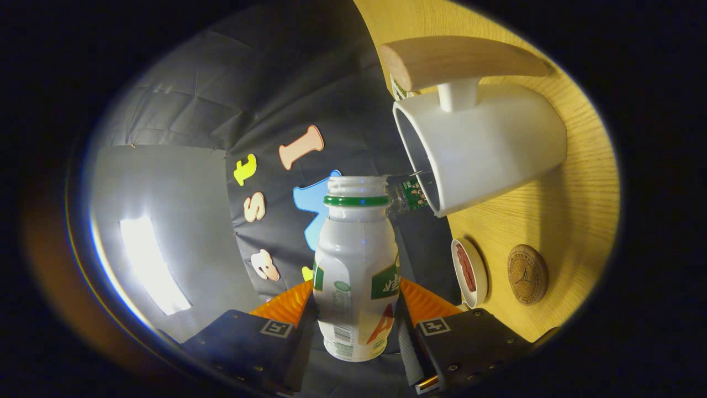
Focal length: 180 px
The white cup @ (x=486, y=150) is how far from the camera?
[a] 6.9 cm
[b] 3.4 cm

a

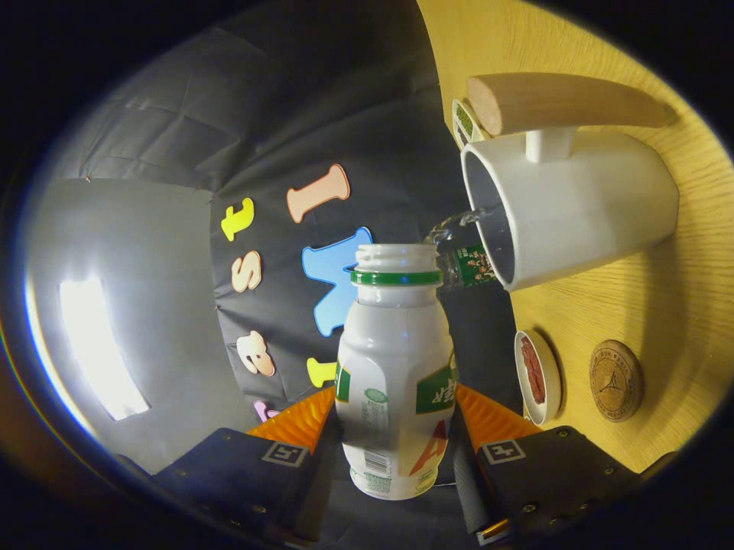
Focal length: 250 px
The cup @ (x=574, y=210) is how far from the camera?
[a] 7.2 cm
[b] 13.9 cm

a

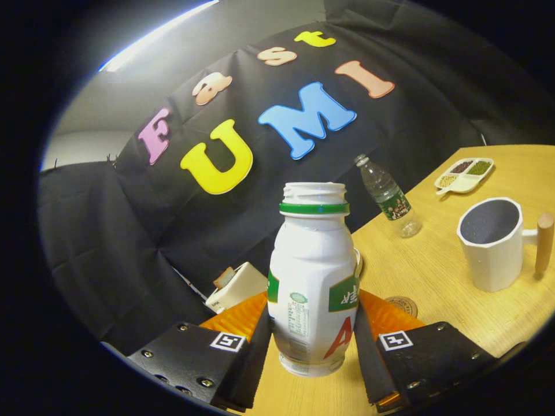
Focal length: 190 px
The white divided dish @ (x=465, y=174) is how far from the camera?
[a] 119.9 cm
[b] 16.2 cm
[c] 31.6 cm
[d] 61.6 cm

c

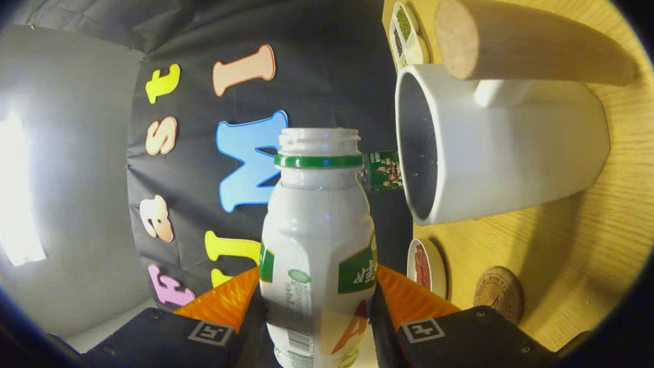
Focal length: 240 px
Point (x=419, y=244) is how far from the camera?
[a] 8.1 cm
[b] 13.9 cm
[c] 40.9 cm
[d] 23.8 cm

c

